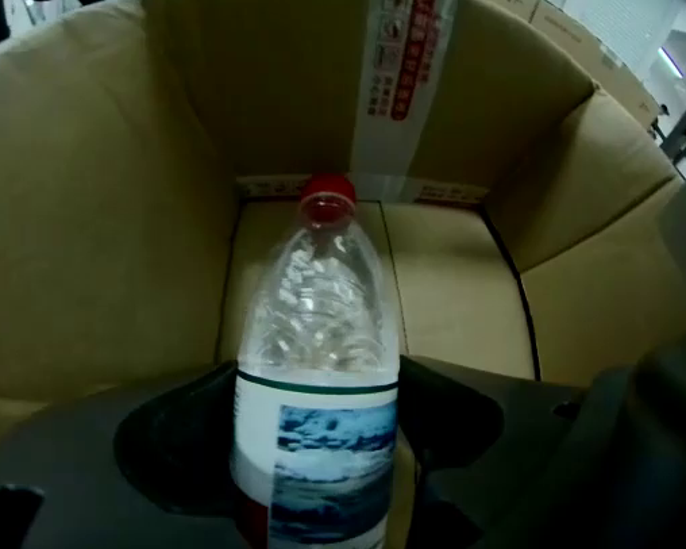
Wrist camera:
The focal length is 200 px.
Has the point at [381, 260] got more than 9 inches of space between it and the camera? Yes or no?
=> No
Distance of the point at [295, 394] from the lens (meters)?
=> Estimated at 0.060 meters.
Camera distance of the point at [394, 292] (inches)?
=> About 5.8 inches.
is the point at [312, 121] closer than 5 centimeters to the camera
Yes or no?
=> No
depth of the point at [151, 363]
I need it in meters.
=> Its depth is about 0.065 meters.
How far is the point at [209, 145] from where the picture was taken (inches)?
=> 3.9 inches or so.
